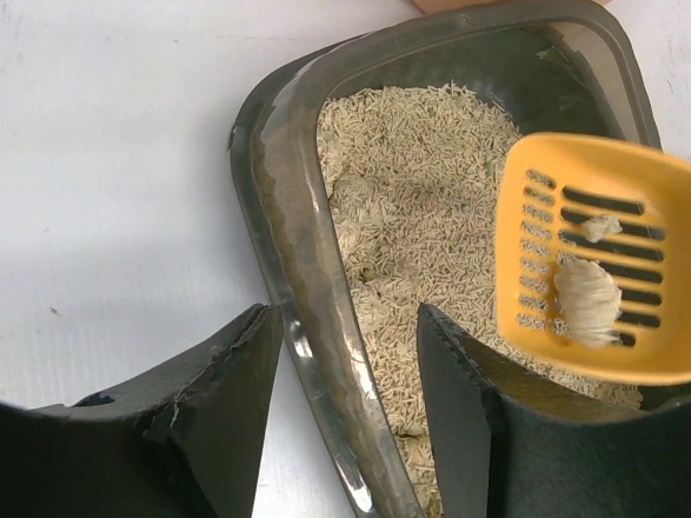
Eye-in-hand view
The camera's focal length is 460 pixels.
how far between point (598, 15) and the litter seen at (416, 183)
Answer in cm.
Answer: Around 14.1 centimetres.
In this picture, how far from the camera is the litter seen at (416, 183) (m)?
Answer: About 0.321 metres from the camera.
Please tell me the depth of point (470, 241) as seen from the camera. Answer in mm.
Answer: The camera is 325 millimetres from point (470, 241).
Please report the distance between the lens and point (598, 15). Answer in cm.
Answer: Approximately 25.5 centimetres.
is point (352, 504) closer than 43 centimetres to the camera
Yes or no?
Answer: Yes.
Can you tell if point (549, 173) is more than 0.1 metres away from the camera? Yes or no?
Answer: Yes.
